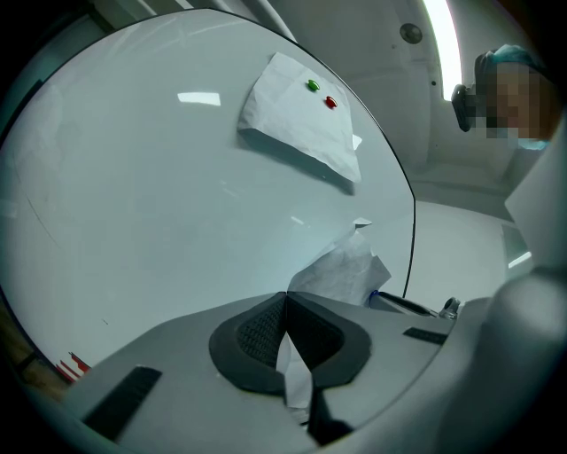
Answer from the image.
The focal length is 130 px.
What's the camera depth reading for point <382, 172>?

11.7 inches, roughly.

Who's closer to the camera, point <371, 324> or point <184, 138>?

Point <371, 324>, by the look of it.

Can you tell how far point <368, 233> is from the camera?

About 9.0 inches.

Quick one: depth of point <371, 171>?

10.3 inches or so.

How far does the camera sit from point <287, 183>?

Depth: 5.9 inches.

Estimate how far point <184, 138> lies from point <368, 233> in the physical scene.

Best guess: 12.0 inches.

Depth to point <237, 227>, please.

About 4.7 inches from the camera.

